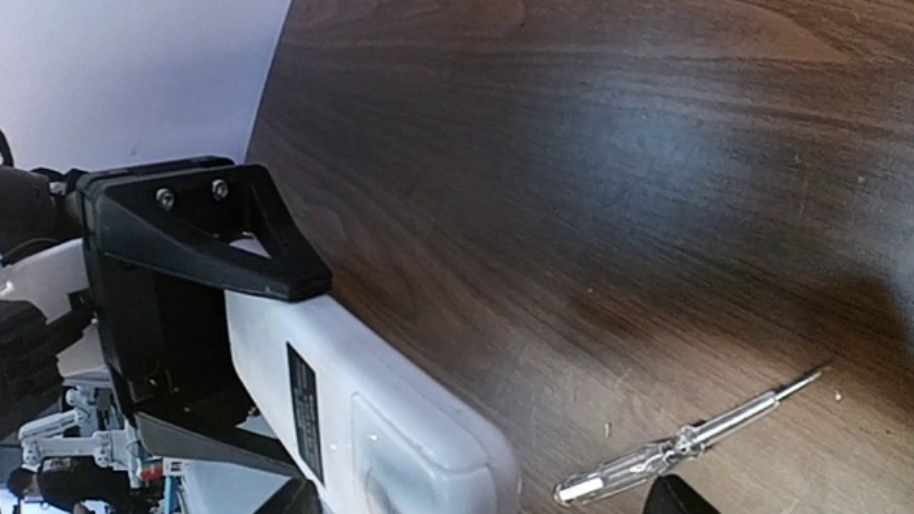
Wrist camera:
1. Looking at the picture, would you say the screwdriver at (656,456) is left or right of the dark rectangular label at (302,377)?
Right.
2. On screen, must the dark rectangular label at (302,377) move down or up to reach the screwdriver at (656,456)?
Down.
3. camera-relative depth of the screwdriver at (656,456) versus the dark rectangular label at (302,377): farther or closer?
Farther.
